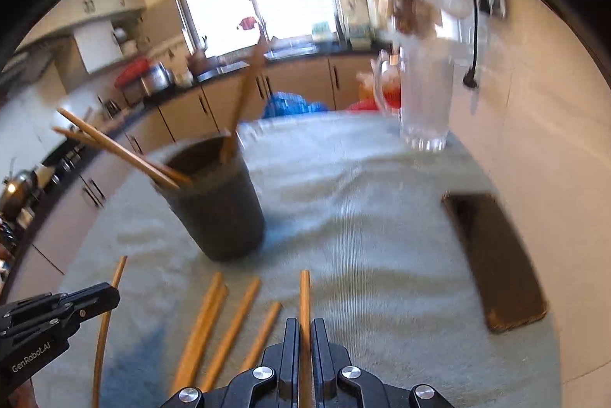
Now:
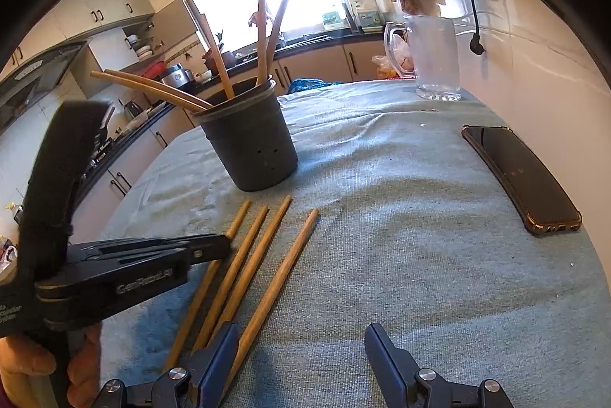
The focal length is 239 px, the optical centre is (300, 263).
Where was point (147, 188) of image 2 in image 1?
[116, 221]
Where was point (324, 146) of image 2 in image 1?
[295, 209]
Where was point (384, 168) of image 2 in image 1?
[353, 251]
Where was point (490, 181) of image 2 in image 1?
[461, 271]
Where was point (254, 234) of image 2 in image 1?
[220, 320]
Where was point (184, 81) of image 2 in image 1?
[165, 84]
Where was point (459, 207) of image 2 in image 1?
[423, 305]
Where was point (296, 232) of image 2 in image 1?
[259, 325]
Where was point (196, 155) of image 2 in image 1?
hidden
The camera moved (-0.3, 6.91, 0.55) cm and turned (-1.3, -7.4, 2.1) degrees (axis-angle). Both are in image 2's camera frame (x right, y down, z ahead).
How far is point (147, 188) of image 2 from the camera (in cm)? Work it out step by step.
Match in image 1: (116, 221)
Lens distortion: too large to triangulate
Depth ~ 36.5 cm
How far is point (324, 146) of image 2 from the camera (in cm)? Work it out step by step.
Match in image 1: (295, 209)
Lens distortion: too large to triangulate
Depth ~ 24.5 cm
